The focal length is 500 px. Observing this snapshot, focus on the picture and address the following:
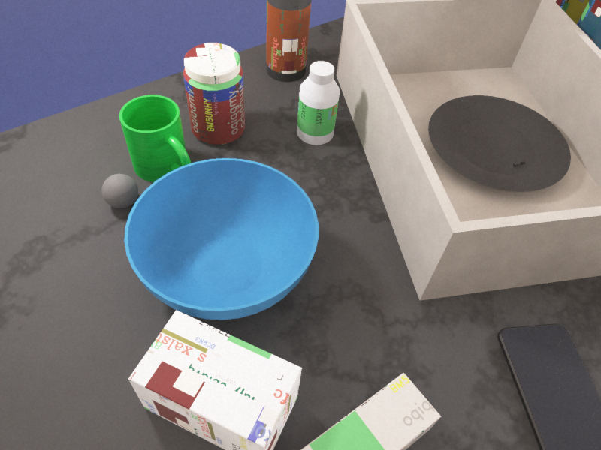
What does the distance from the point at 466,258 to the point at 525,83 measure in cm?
43.5

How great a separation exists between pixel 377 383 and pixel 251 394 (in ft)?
0.465

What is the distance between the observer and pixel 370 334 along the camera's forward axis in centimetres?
50.9

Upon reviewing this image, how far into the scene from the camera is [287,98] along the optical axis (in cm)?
73.4

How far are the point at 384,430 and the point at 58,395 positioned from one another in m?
0.290

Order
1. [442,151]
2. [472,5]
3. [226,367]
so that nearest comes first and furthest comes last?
[226,367] → [442,151] → [472,5]

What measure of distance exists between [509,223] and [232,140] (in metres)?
0.364

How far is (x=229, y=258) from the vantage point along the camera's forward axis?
55.1cm

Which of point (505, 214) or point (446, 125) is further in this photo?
point (446, 125)

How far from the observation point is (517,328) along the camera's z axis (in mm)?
514

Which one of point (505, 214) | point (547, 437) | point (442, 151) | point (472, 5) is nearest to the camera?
point (547, 437)

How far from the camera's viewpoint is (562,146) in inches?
26.67

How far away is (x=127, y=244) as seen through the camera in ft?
1.543

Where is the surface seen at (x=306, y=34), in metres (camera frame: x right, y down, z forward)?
(0.008, -0.271, 0.712)

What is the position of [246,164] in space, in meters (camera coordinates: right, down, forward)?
(-0.059, -0.066, 0.549)

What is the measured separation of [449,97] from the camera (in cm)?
75.4

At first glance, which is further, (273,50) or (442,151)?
(273,50)

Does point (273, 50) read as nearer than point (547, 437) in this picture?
No

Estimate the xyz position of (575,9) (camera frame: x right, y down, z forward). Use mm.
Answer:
(454, -356, 829)

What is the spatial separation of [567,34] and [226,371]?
63.0 centimetres

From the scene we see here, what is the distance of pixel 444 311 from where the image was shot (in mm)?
530

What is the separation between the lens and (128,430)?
0.439 metres

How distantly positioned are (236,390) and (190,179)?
24.7 cm
